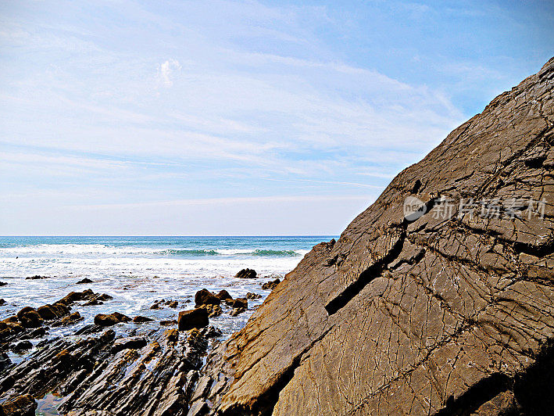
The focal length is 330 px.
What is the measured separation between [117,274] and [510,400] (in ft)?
96.0

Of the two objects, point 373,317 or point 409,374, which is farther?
point 373,317

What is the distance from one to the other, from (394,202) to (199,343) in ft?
20.7

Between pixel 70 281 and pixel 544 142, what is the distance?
2697 centimetres

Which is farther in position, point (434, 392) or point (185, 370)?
point (185, 370)

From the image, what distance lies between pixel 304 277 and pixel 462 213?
4.00 m

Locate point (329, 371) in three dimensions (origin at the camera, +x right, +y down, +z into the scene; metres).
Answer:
(0.71, 2.22, 4.52)

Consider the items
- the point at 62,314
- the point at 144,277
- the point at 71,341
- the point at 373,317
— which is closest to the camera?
the point at 373,317

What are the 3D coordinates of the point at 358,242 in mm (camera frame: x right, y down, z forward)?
(1579, 682, 6526)

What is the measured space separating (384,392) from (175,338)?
707 cm

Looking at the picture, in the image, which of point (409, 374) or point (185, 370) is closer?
point (409, 374)

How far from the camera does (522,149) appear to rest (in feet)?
14.7

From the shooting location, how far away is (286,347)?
225 inches

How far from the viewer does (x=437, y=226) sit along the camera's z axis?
16.4 ft

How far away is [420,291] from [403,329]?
1.92 ft

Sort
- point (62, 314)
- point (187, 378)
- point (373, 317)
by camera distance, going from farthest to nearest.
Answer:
point (62, 314) > point (187, 378) > point (373, 317)

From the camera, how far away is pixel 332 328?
5.22 meters

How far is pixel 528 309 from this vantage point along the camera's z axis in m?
3.40

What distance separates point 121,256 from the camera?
4768 centimetres

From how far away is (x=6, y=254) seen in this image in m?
49.6

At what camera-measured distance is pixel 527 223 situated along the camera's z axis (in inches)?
155

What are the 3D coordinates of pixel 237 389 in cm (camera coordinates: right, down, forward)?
(-69, 318, 575)

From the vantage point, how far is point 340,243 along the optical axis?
290 inches
